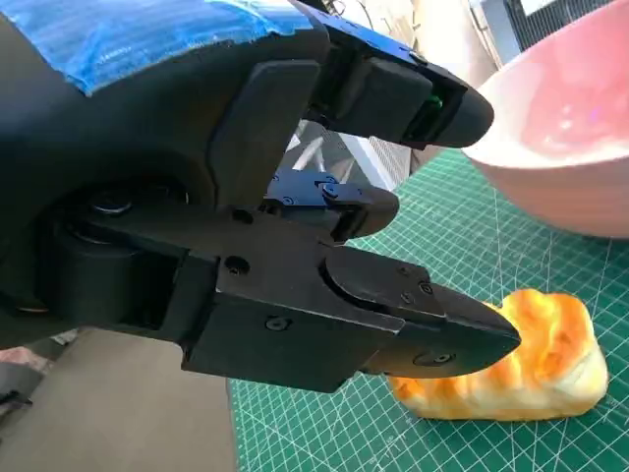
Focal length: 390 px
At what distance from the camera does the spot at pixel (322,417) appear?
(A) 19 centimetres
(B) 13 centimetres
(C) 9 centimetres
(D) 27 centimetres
D
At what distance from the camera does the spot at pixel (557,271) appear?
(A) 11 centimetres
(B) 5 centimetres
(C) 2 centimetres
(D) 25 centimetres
D
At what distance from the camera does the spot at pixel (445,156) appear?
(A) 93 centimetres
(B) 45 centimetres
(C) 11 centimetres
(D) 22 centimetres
B
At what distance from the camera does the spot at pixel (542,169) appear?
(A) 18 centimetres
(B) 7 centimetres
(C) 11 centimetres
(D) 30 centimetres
A
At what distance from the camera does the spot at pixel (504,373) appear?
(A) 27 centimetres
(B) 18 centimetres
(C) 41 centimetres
B
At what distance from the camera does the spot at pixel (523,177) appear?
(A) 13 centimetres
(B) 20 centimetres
B
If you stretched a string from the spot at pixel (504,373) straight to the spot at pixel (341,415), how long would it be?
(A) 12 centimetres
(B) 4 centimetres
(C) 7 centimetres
A
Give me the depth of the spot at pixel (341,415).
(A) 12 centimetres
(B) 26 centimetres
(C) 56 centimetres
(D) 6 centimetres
B
